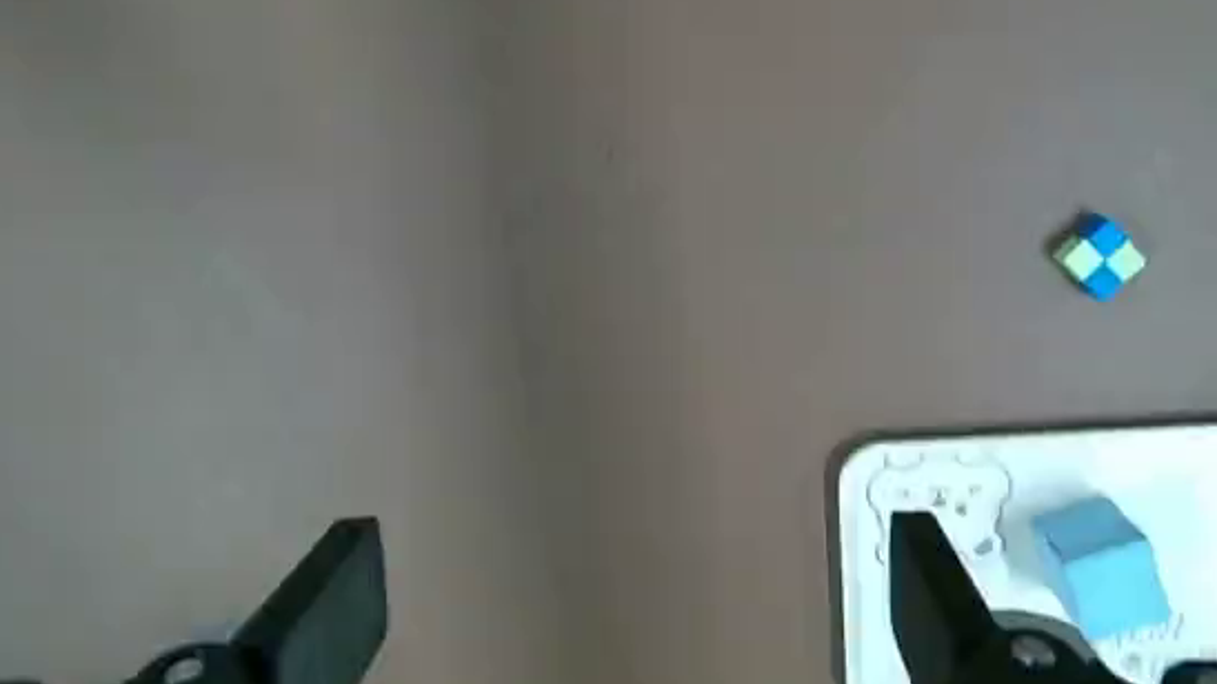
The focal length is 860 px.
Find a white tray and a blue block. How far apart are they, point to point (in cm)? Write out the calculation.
White tray: pixel (1200, 485), depth: about 60.4 cm
Blue block: pixel (1095, 556), depth: about 54.9 cm
Difference across the image: about 10.4 cm
Depth difference = 60.4 - 54.9 = 5.5 cm
Total distance = sqrt(difference across the image^2 + depth difference^2) = sqrt(10.4^2 + 5.5^2) = 11.8 cm
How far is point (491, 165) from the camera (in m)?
0.588
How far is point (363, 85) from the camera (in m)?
0.583
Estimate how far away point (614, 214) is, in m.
0.590
